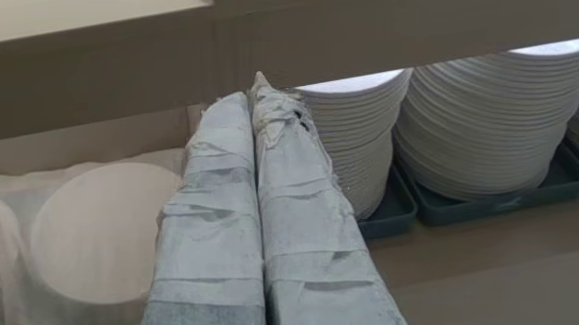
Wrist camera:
**what depth is point (218, 25) at
Measure in millimeters. Just the number.**
466

**Work out how far point (436, 164) is from the camera's viewpoint. Measure in millimeters. Just the number.**
921

**So how far away from us is point (137, 30) in this picture, in millimeters? Just the number.**
441

**How far into the scene is point (564, 147), counting from the camera, in millimeters? Just the number.**
989

**Find the depth of point (158, 50). Measure in millimeters. Just the number.**
463

**Please tell me the depth of point (363, 133) as seen from the camera. Measure in millimeters. Just the number.**
776

**Camera distance of point (521, 18), in millimeters? Just the number.**
564

